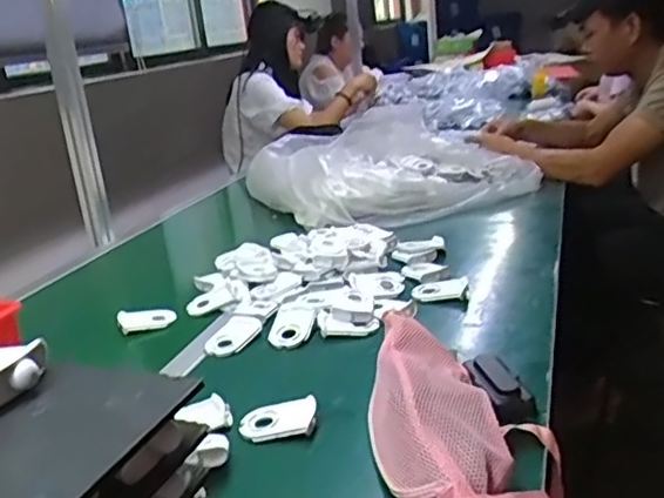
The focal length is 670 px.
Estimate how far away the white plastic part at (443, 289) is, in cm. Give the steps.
Edges: (411, 297), (468, 287)
Real size ≈ 8.9 cm
Size in pixels = √((468 - 411)² + (297 - 287)²) = 58 px
Depth = focal length × real size / size in pixels = 670 × 8.9 / 58 = 102.8 cm
